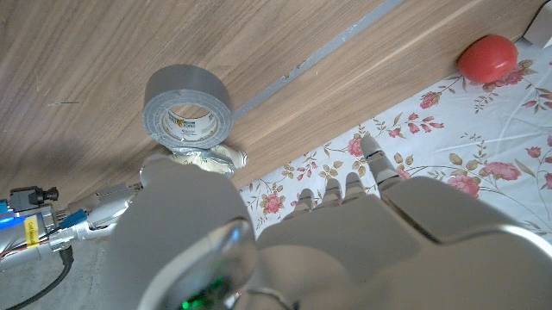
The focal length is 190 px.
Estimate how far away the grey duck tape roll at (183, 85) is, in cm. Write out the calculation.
Physical size ≈ 12.4 cm
Opposite edges: (186, 64), (188, 146)
Size in the image = √((188 − 186)² + (146 − 64)²) = 82 px
Depth = focal length × physical size / size in the image = 190 × 12.4 / 82 = 28.7 cm
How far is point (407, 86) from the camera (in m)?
0.44
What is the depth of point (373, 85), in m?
0.41
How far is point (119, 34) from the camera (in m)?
0.23
